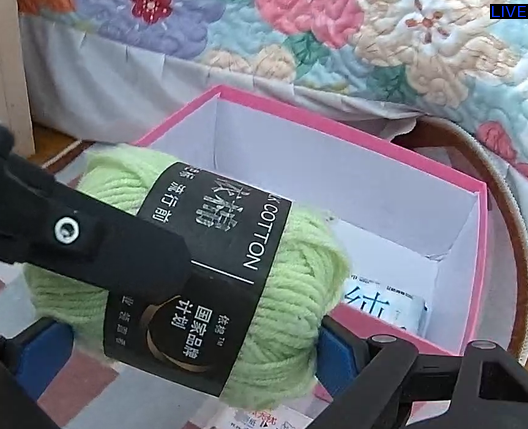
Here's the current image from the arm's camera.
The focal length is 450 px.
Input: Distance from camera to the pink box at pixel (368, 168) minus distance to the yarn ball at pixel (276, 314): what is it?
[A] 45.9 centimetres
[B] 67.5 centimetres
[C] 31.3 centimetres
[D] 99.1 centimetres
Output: C
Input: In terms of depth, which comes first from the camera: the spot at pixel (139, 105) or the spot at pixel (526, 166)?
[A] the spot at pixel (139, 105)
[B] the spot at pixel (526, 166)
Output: B
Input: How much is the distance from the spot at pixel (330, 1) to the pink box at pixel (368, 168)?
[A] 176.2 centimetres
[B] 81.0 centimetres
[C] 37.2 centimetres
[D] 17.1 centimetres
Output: D
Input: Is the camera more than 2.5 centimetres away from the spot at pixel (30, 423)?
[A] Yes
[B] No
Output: A
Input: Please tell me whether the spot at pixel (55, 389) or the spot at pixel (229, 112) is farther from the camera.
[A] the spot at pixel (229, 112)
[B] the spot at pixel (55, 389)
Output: A
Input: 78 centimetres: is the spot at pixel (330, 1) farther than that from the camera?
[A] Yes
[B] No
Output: B
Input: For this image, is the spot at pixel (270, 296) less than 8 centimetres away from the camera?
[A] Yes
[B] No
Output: B
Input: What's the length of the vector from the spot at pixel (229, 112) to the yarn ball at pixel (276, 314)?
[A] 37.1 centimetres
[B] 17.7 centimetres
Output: A
